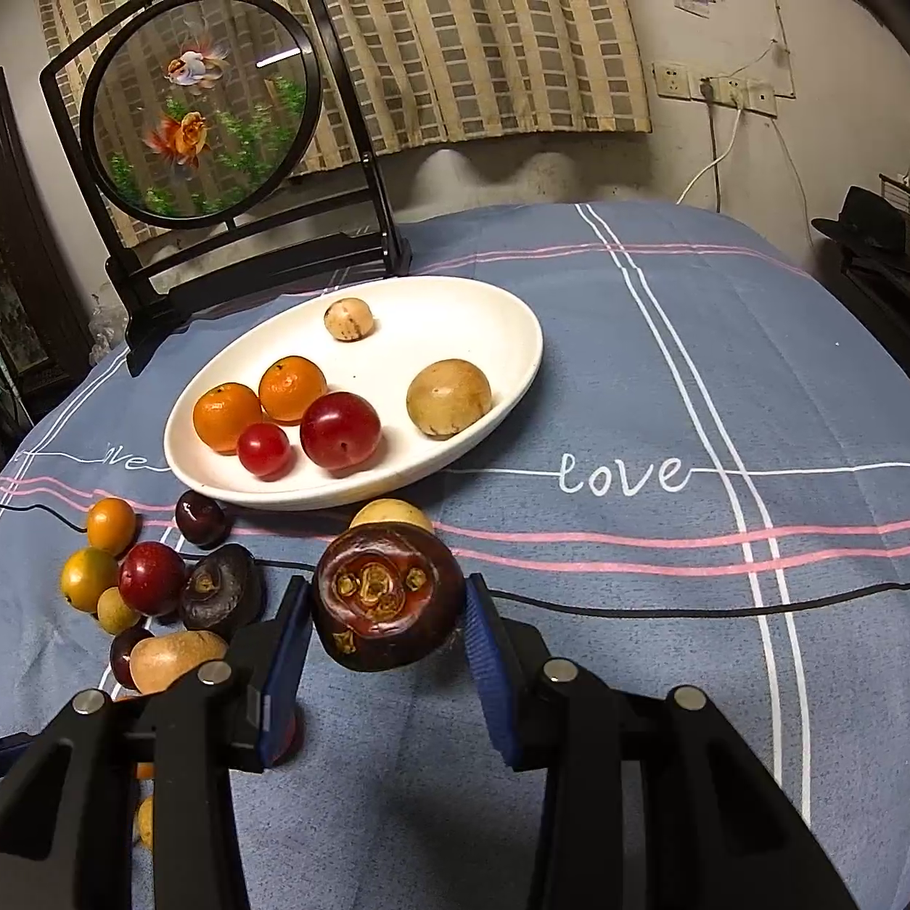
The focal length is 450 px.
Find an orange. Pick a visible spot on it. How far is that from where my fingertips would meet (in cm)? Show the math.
Where the fingertips would meet: pixel (393, 596), depth ≈ 12.9 cm
Orange: pixel (292, 381), depth ≈ 27.0 cm
Forward = object depth − fingertip depth = 27.0 − 12.9 = 14.1 cm
Right of the fingertips ≈ -6.2 cm
Down from the fingertips ≈ -9.4 cm
Straight-line distance = √(forward² + right² + down²) = √(14.1² + (-6.2)² + (-9.4)²) = 18.0 cm
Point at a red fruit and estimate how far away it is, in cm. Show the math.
Position in the image: (341, 424)
Edge pixels: (301, 442), (377, 417)
Size in the image = √((377 − 301)² + (442 − 417)²) = 80 px
Real size ≈ 4.0 cm
Depth = focal length × real size / size in the image = 450 × 4.0 / 80 = 22.5 cm
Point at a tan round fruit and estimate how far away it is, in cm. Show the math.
Position in the image: (450, 394)
Edge pixels: (412, 420), (483, 373)
Size in the image = √((483 − 412)² + (420 − 373)²) = 85 px
Real size ≈ 4.4 cm
Depth = focal length × real size / size in the image = 450 × 4.4 / 85 = 23.3 cm
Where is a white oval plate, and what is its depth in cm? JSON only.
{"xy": [429, 319], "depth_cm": 32.9}
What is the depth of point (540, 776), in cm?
11.5
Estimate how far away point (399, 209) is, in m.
0.963
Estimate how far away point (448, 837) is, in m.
0.108
